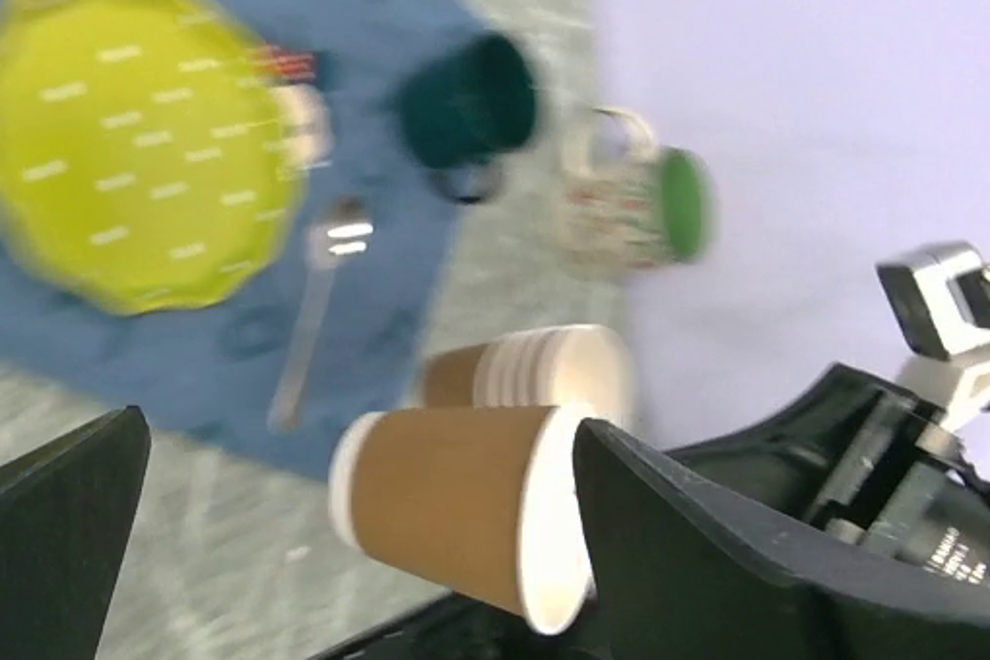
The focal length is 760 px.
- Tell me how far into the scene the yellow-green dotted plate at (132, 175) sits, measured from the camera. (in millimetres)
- 444 mm
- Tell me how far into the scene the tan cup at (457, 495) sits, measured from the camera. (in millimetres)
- 269 mm
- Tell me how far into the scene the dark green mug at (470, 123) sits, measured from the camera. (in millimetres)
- 533 mm
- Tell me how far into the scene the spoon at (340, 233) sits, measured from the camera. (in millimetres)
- 533 mm
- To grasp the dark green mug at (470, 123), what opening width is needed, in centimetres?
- 10.7 cm
